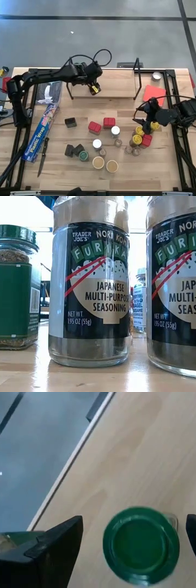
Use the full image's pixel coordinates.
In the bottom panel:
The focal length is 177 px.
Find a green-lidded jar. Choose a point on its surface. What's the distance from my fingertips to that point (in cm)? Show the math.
Where the fingertips would meet: at (133, 522), depth ~ 11.0 cm
Green-lidded jar: at (141, 544), depth ~ 9.7 cm
Ahead = object depth - fingertip depth = 9.7 - 11.0 = -1.3 cm
Right of the fingertips ~ 0.3 cm
Down from the fingertips ~ 1.0 cm
Straight-line distance = sqrt(ahead**2 + right**2 + down**2) = sqrt((-1.3)**2 + 0.3**2 + 1.0**2) = 1.7 cm
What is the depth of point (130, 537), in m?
0.100
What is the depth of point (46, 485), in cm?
128.9
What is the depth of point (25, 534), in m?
0.194
